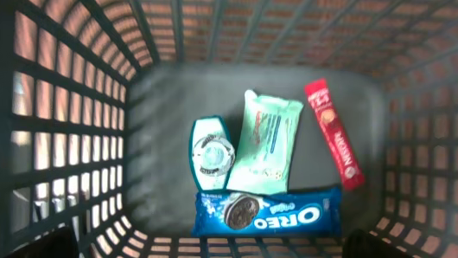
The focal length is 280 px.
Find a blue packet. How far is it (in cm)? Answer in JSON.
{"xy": [236, 213], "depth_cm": 35.9}
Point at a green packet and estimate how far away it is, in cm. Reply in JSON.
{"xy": [259, 175], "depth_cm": 36.6}
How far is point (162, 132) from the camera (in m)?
0.380
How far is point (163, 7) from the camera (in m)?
0.243
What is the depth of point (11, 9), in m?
0.158
